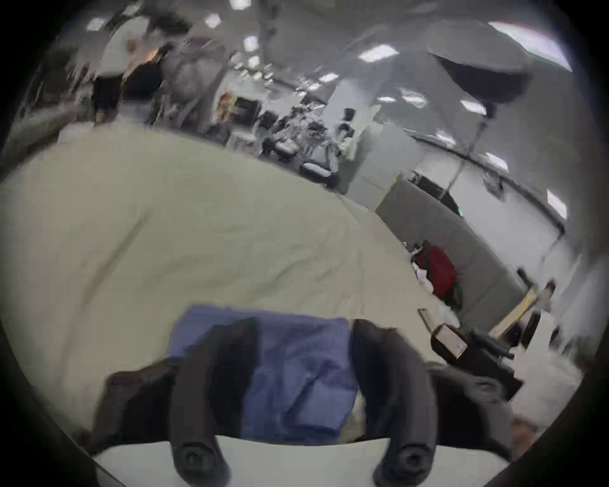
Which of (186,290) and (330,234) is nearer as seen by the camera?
(186,290)

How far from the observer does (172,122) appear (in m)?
0.755

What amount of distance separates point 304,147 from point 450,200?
11.760ft

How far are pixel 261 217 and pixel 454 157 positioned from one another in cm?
777.0

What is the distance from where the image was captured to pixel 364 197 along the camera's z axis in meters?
3.257

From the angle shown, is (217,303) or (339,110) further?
(339,110)

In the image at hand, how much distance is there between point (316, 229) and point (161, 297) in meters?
0.458

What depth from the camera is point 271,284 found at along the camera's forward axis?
0.302m

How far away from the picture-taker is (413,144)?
261.5 cm

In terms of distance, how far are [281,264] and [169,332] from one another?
0.235 m

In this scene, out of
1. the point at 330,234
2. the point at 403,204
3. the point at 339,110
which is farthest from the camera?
the point at 339,110

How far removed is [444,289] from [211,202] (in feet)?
3.104

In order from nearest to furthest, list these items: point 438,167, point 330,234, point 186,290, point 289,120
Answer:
point 186,290 → point 330,234 → point 289,120 → point 438,167

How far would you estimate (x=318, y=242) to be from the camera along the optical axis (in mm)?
503

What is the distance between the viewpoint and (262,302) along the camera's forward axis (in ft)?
0.864

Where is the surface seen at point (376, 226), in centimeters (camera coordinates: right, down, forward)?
(41.5, -10.1, 98.7)

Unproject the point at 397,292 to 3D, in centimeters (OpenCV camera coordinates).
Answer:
(29.3, 15.5, 51.2)

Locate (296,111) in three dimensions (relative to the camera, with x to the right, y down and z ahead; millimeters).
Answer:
(-171, -2548, 2879)

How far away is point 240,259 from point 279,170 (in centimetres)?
78.1

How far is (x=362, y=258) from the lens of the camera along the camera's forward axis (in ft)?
1.861

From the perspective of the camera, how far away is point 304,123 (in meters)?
3.010

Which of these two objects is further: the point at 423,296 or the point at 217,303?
the point at 423,296

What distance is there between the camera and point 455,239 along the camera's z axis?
28.03 inches
